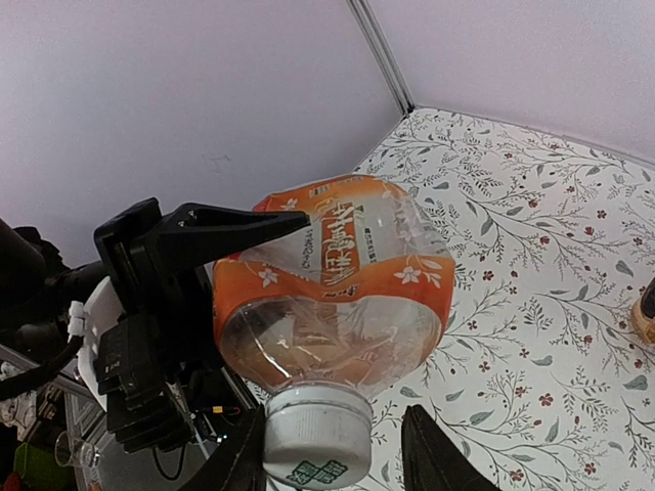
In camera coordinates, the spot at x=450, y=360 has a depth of 42.5cm.
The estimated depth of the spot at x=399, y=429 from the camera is 40.0cm.
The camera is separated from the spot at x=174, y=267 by 14.9cm.
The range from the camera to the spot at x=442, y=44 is 60.1cm.
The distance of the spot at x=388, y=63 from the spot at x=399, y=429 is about 75.5cm.
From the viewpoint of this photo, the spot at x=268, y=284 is 12.8cm away.
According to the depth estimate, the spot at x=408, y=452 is 8.4cm from the camera.
